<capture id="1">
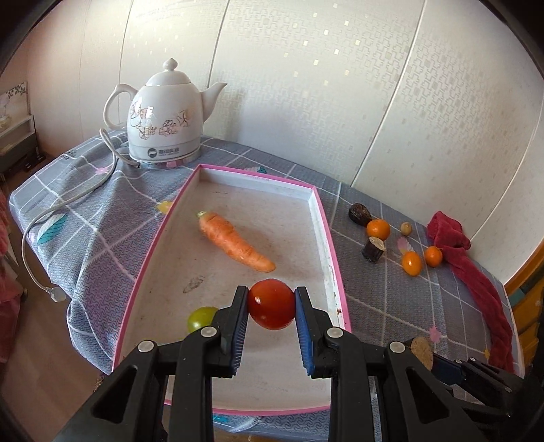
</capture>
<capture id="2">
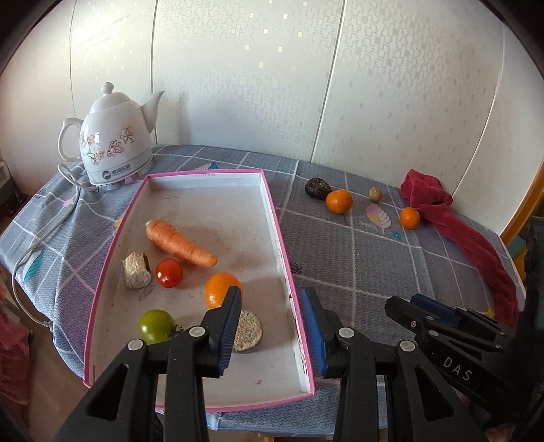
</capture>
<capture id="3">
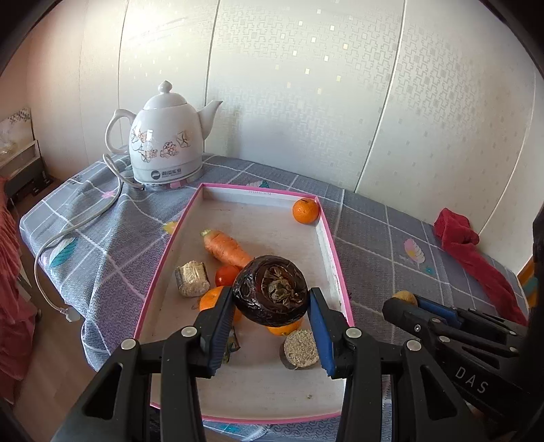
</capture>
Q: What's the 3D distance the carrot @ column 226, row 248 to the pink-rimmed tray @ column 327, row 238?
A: It comes to 125 mm.
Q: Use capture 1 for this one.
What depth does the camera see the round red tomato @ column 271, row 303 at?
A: Roughly 108 mm.
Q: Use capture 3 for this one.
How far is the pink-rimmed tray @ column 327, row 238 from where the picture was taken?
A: Close to 257 mm.
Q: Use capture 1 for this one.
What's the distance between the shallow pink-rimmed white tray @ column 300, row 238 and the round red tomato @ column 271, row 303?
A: Straight line: 170 mm.
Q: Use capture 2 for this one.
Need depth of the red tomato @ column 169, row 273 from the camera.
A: 177 mm, roughly.
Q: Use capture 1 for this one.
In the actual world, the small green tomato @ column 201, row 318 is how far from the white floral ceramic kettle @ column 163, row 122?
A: approx 294 mm
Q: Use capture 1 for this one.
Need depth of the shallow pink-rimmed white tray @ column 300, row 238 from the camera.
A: I'd say 271 mm.
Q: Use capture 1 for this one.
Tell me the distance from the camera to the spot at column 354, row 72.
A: Depth: 279 mm.
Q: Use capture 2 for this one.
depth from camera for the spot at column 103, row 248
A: Roughly 205 mm from the viewpoint.
